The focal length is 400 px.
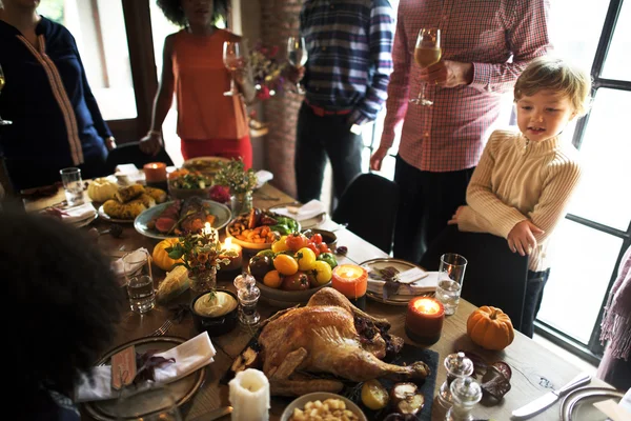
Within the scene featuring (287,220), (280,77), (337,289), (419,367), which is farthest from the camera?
(280,77)

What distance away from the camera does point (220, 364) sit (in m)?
0.96

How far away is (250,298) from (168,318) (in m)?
0.25

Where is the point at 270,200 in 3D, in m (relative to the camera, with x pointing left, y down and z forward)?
(0.22, -0.05, 1.94)

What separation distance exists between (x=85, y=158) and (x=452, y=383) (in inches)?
88.3

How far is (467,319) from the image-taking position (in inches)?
43.8

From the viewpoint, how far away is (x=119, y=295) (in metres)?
0.72

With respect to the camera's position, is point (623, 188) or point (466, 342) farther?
point (623, 188)

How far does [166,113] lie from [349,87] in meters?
1.15

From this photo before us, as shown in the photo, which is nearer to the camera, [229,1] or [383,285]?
[383,285]

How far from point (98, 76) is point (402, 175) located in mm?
2579

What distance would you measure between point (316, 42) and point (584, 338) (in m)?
2.34

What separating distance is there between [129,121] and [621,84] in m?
3.31

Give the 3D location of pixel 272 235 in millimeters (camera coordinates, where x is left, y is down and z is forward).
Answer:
(153, 89, 1418)

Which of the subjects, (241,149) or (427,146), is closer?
(427,146)

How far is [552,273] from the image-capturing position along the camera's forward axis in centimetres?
235

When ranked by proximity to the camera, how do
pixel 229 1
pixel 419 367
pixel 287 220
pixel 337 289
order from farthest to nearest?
pixel 229 1 → pixel 287 220 → pixel 337 289 → pixel 419 367

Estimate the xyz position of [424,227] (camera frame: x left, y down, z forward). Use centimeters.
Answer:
(-57, 9, 206)

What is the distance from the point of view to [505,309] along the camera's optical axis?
54.4 inches

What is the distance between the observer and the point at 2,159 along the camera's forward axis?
6.51 ft

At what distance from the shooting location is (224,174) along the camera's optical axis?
5.54ft

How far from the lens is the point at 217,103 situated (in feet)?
7.97

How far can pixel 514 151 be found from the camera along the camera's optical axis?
1.50 m
